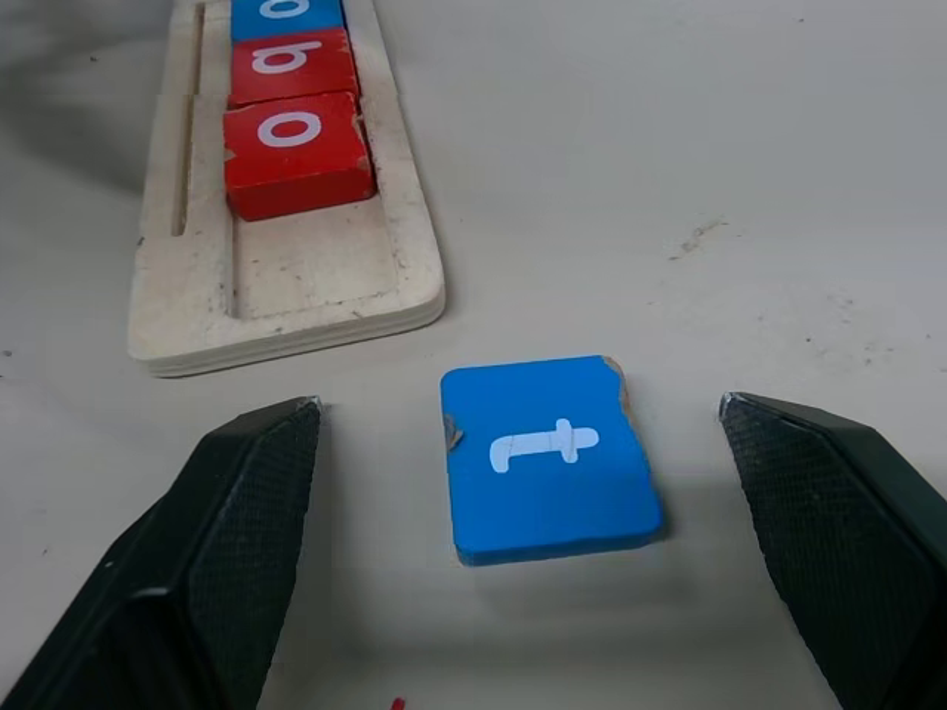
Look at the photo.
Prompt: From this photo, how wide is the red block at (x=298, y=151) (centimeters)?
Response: 3.0 cm

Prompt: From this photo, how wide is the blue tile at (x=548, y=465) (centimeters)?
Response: 3.0 cm

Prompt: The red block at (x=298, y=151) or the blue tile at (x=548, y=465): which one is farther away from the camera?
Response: The red block

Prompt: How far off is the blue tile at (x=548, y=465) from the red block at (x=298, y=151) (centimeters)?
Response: 8.6 cm

